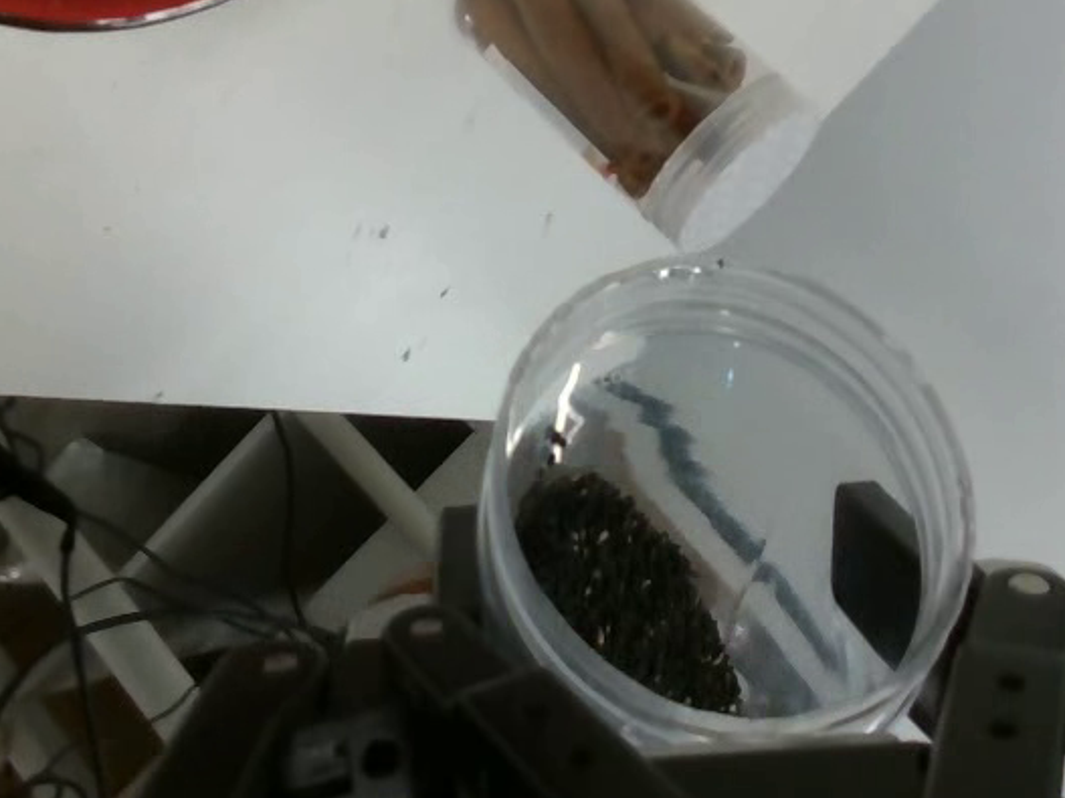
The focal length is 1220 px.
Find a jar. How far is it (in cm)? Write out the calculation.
Location: (680, 116)
Opposite edges: (565, 132), (690, 2)
Apparent size = sqrt((690 - 565)^2 + (132 - 2)^2) = 180 px
Actual size ≈ 5.9 cm
Distance = focal length * actual size / apparent size = 1220 * 5.9 / 180 = 40.0 cm
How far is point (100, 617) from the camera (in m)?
0.82
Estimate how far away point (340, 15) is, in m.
0.39
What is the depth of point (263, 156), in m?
0.42
